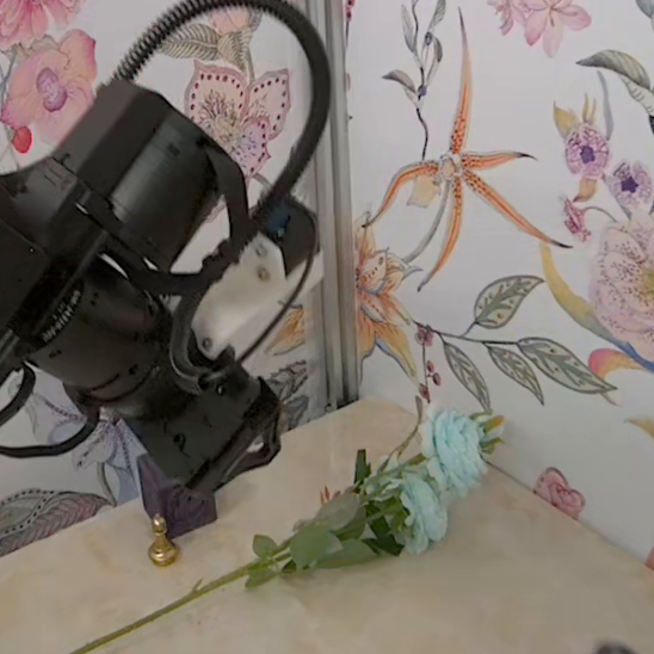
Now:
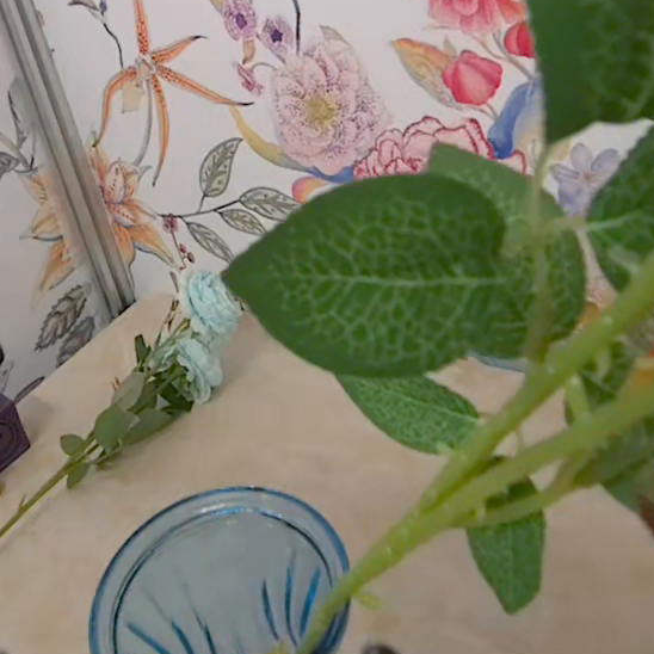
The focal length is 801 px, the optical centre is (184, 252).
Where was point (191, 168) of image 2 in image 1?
[469, 289]
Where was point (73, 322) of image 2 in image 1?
[287, 396]
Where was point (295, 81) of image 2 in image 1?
[636, 242]
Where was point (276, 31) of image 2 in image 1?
[630, 179]
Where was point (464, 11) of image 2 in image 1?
out of view
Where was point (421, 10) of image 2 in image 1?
out of view
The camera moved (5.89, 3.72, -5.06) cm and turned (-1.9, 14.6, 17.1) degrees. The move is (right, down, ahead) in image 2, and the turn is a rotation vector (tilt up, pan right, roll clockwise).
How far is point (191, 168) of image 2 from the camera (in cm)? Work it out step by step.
Match in image 1: (469, 289)
Lens distortion: small
With the camera's turn undone = (469, 289) rotated by (1.9, -14.6, -17.1) degrees = (251, 210)
Parallax in x = 251 − 191 = 60 px
Pixels from centre = 251 − 184 = 67 px
Depth = (focal length × move right − pixels from centre × move ahead) / parallax = (801 × 5.89 − 67 × (-5.06)) / 60 = (4717.89 − (-339.02)) / 60 = 5056.91 / 60 = 84.3 cm
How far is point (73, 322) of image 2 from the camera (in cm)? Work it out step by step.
Match in image 1: (287, 396)
Lens distortion: small, but non-square pixels can throw off triangulation
Depth by eye ≈ 101.4 cm
